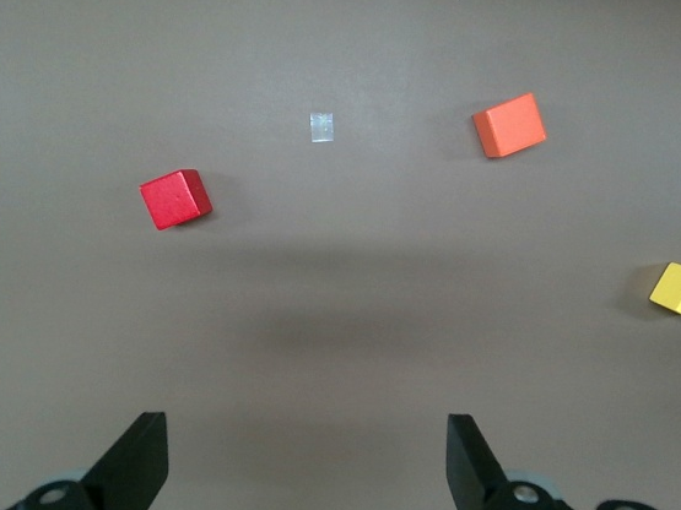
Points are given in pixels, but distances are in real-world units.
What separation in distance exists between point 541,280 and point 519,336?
2.80 inches

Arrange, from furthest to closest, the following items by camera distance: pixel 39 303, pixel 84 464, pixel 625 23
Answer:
pixel 84 464 → pixel 39 303 → pixel 625 23

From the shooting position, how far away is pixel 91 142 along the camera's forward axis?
517 mm

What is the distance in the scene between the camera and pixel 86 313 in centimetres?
55.2

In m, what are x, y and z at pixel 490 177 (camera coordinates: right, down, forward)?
(0.166, -0.086, 0.524)

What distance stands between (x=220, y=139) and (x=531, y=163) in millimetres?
344

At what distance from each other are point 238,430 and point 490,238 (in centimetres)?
37.6

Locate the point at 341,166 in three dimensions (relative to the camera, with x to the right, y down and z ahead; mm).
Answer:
(1, -98, 522)

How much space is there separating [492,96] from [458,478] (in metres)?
0.46

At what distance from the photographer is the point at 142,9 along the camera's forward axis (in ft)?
1.61

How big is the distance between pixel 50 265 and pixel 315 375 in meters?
0.33

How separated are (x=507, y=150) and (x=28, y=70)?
1.678 ft

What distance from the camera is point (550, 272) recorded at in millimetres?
545

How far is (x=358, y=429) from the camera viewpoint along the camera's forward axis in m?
0.58

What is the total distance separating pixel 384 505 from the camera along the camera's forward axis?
59.9cm

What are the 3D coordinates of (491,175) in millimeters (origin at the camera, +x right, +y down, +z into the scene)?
(167, -88, 524)

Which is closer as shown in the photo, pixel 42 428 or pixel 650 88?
pixel 650 88

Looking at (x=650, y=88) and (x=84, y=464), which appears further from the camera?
(x=84, y=464)

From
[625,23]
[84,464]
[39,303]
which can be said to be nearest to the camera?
[625,23]

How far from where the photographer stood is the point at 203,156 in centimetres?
52.0

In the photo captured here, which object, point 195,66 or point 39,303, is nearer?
point 195,66

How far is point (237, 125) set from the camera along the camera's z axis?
1.685 feet

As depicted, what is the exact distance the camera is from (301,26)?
0.49 meters
